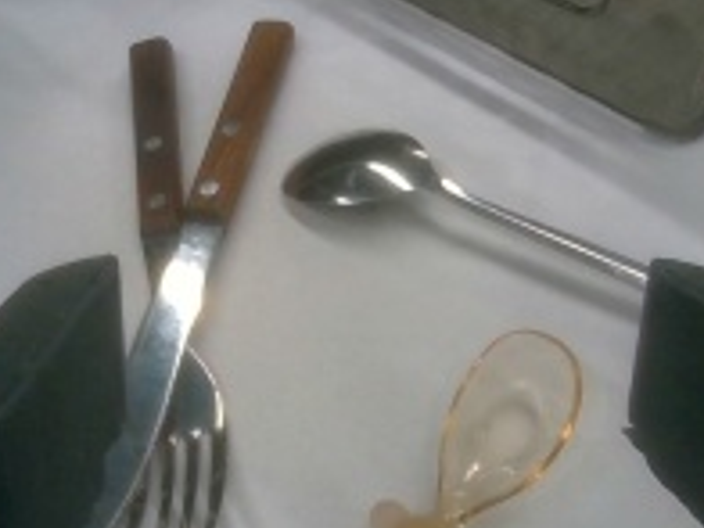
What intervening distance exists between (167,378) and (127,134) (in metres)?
0.110

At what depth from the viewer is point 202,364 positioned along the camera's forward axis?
20.7 cm

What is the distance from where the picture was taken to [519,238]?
226 mm

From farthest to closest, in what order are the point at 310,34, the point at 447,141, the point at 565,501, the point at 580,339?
the point at 310,34, the point at 447,141, the point at 580,339, the point at 565,501

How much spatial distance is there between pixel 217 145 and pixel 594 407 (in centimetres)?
13.6

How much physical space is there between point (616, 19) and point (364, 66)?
0.090 meters

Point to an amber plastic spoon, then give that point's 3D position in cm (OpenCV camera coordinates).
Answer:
(504, 422), at (3.7, 3.8, 19.1)

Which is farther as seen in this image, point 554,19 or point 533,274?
point 554,19

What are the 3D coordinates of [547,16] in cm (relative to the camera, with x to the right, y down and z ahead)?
(6.1, -7.8, 24.6)

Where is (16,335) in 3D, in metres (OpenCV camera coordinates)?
(-0.034, 0.007, 0.076)

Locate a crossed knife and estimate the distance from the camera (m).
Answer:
(242, 134), 0.250 m

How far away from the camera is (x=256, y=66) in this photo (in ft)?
0.889

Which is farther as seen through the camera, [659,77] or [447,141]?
[447,141]

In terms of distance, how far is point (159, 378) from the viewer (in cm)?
19.9

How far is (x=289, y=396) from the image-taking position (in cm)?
20.1

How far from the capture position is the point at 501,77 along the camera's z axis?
269 mm

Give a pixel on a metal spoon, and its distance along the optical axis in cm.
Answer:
[375,174], 23.5 cm

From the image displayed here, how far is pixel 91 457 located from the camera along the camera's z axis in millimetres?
85

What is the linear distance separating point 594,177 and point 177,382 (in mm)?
135

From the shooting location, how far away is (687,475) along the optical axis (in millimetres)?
91
